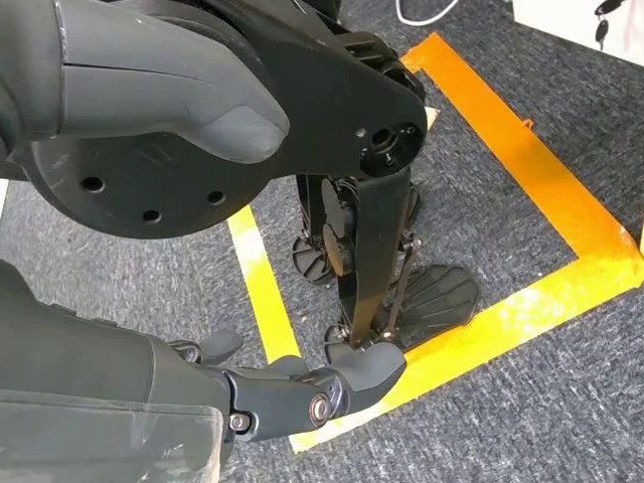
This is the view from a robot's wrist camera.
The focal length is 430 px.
Q1. Which lies at a shorter distance from the camera: point 305,62 or point 590,143?
A1. point 305,62

Q2. What distance separates point 606,183 from the camera in inches?
A2. 24.7

Q3. Would point 460,325 be more than 40 inches from the camera in this shot? (yes/no)
A3. no

